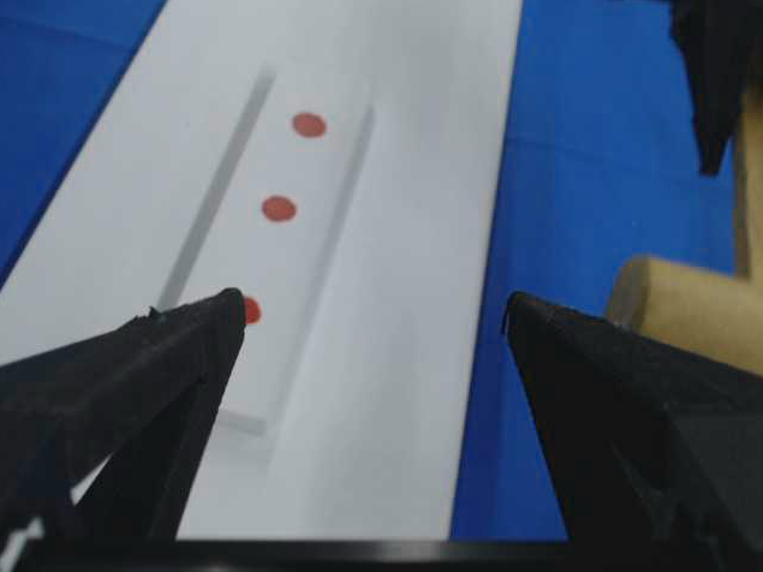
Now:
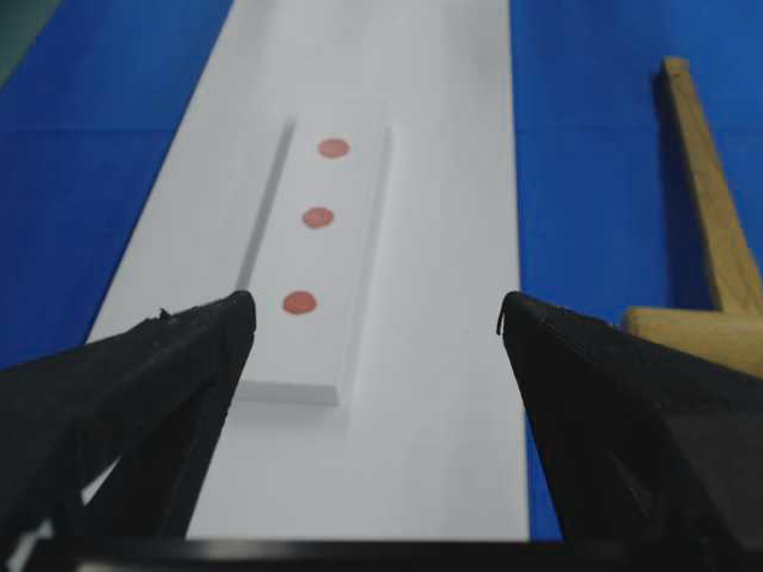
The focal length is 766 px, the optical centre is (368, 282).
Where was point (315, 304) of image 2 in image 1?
[259, 315]
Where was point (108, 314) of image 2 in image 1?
[26, 271]
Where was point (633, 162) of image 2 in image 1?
[614, 206]
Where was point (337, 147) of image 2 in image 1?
[312, 124]
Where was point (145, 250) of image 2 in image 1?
[79, 200]
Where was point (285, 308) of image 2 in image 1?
hidden
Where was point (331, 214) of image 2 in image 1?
[293, 206]
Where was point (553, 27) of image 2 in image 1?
[562, 24]
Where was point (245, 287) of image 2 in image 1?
[185, 271]
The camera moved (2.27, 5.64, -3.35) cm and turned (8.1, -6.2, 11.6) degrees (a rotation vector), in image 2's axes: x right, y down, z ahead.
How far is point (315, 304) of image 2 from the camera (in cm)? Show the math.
Same point in image 1: (259, 315)
Lens distortion: small
Corrected for the turn = (259, 315) rotated by (-8.1, 6.2, -11.6) degrees = (361, 437)
Shift in y = 437 - 304 = 133 px
Pixels from centre = 437 - 282 = 155 px
Depth = (focal length × move down - pixels from centre × move ahead) / shift = (766 × 5.64 - 155 × (-3.35)) / 133 = (4320.24 - (-519.25)) / 133 = 4839.49 / 133 = 36.4 cm
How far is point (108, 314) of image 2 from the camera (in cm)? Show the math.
Same point in image 1: (26, 271)
Lens distortion: small
Corrected for the turn = (26, 271) rotated by (-8.1, 6.2, -11.6) degrees = (132, 437)
Shift in y = 437 - 314 = 123 px
Pixels from centre = 437 - 282 = 155 px
Depth = (focal length × move down - pixels from centre × move ahead) / shift = (766 × 5.64 - 155 × (-3.35)) / 123 = (4320.24 - (-519.25)) / 123 = 4839.49 / 123 = 39.3 cm
